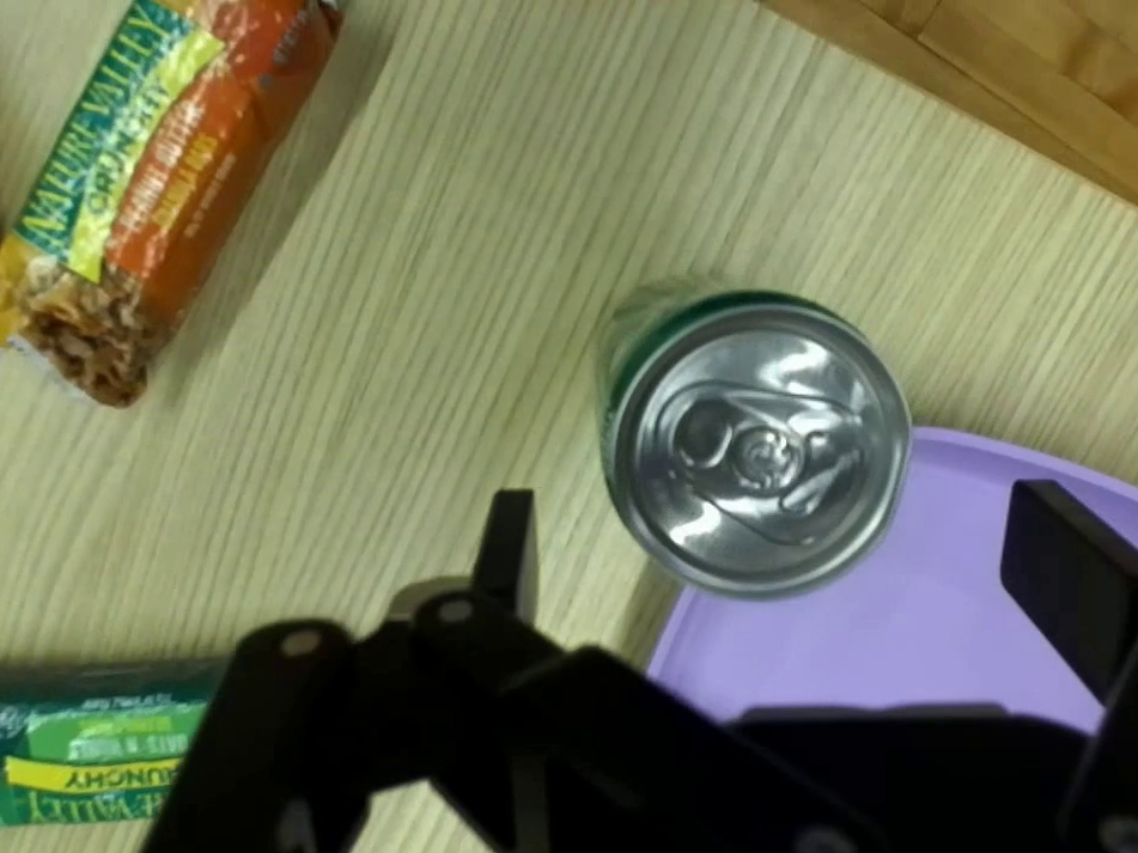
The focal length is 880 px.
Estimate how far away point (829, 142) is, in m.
0.247
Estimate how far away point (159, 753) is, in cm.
24.3
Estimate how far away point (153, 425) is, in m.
0.249
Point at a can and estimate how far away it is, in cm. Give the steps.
Location: (756, 422)
Edges: (601, 412), (903, 475)
Size in the image = √((903 - 601)² + (475 - 412)²) = 309 px
Actual size ≈ 5.4 cm
Depth = focal length × actual size / size in the image = 880 × 5.4 / 309 = 15.4 cm
